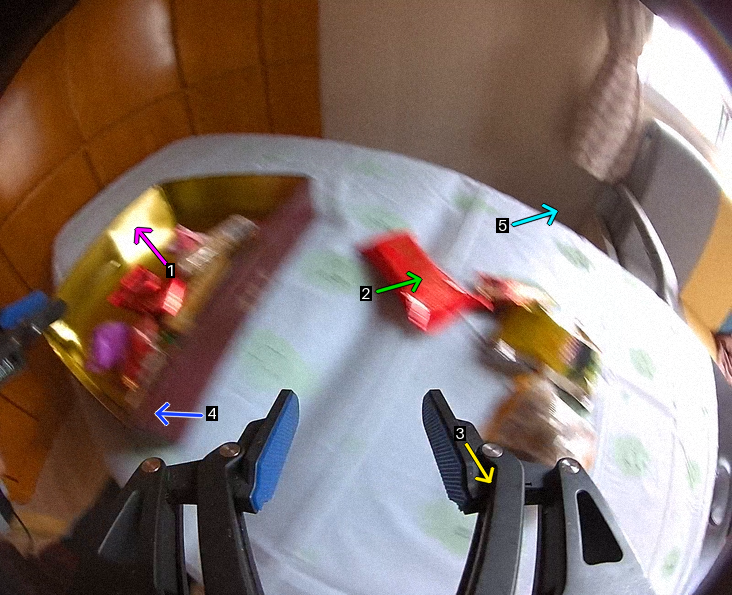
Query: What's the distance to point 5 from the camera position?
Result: 97.3 centimeters.
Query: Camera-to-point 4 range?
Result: 12.6 centimeters.
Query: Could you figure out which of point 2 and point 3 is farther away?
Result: Point 2.
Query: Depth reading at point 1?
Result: 29.7 centimeters.
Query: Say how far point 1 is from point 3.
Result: 46.1 centimeters.
